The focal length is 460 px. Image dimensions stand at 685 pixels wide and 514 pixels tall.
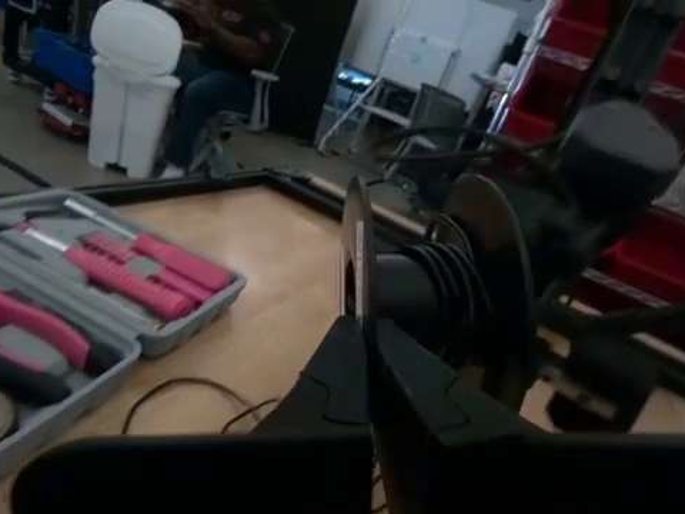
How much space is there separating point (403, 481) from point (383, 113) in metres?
4.392

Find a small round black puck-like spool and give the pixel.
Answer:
(440, 293)

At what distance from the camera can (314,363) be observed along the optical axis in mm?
80

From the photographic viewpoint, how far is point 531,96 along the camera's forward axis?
68.66 inches

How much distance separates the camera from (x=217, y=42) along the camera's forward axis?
2.608m

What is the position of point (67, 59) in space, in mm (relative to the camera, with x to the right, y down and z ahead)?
(-1743, -1253, 2864)

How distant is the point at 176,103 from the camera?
258.7cm

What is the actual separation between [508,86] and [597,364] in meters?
1.761

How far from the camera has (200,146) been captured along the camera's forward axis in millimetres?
2710

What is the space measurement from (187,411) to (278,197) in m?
0.467

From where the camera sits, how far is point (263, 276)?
458 mm

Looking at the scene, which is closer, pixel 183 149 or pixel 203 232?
pixel 203 232

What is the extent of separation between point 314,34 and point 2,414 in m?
3.826

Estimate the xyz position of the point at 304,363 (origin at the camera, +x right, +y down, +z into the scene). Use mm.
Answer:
(-29, 82, 353)

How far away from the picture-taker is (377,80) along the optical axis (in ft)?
13.693

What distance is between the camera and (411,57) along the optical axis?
404.3 centimetres

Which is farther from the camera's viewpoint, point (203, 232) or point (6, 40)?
point (6, 40)

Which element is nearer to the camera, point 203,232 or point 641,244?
point 203,232
